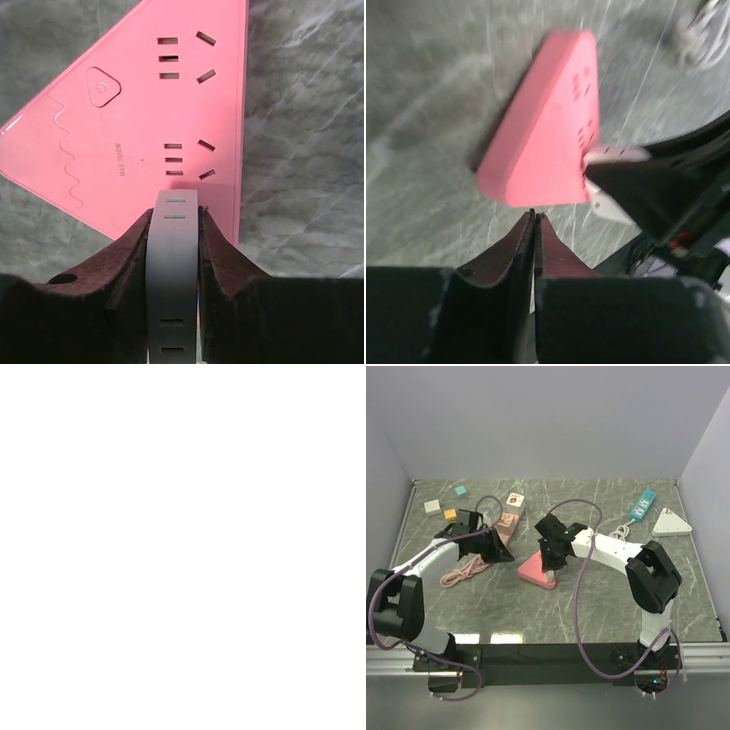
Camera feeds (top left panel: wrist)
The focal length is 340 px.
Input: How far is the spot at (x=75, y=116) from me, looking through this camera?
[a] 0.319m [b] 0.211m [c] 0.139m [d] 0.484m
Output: [c]
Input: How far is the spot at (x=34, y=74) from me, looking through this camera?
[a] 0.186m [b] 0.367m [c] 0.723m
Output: [a]
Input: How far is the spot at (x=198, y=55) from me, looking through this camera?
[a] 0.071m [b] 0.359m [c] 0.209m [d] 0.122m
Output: [d]
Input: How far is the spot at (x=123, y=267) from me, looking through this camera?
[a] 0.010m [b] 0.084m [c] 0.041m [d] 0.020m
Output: [b]
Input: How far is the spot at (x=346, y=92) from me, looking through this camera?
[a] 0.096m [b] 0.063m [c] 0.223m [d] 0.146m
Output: [d]
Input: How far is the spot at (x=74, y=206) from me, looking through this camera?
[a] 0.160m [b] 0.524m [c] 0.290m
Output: [a]
